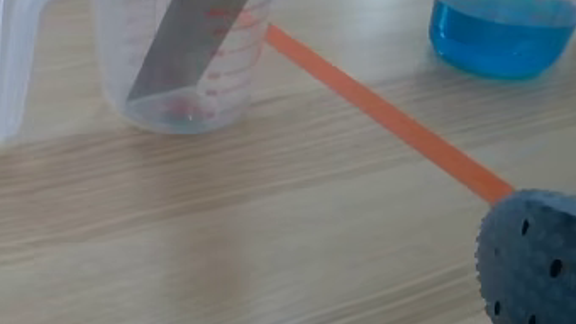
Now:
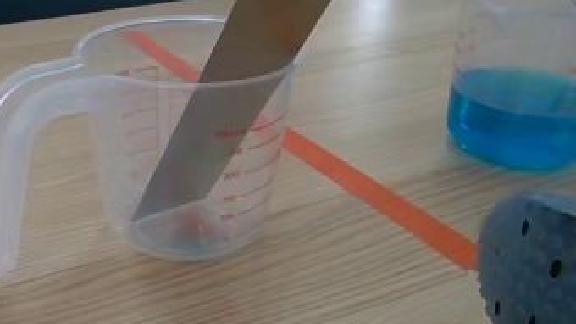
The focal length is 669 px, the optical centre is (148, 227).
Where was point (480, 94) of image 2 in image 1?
[460, 3]
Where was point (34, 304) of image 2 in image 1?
[36, 163]
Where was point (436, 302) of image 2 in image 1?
[393, 179]
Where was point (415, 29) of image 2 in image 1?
out of view
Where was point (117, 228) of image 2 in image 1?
[113, 102]
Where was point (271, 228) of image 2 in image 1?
[254, 113]
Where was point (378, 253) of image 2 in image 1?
[348, 138]
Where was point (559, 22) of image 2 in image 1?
out of view
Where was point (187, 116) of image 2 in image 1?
out of view
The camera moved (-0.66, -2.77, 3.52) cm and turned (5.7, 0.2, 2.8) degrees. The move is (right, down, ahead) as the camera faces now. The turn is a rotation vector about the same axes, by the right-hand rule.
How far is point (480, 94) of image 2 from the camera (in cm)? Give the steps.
Match in image 1: (460, 3)
Lens distortion: small
Corrected for the turn = (460, 3) rotated by (-5.7, -0.2, -2.8) degrees = (439, 61)
Shift in x = 439 - 480 = -41 px
Pixels from centre = 439 - 148 = 291 px
Depth = (focal length * move right - pixels from centre * move ahead) / shift = (669 * (-0.66) - 291 * 3.52) / (-41) = (-441.54 - 1024.32) / (-41) = -1465.86 / (-41) = 35.8 cm
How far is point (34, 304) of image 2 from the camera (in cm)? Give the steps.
Match in image 1: (36, 163)
Lens distortion: small
Corrected for the turn = (36, 163) rotated by (-5.7, -0.2, -2.8) degrees = (33, 235)
Shift in y = 235 - 304 = -69 px
Pixels from centre = 235 - 227 = 8 px
Depth = (focal length * move down - pixels from centre * move ahead) / shift = (669 * (-2.77) - 8 * 3.52) / (-69) = (-1853.13 - 28.16) / (-69) = -1881.29 / (-69) = 27.3 cm
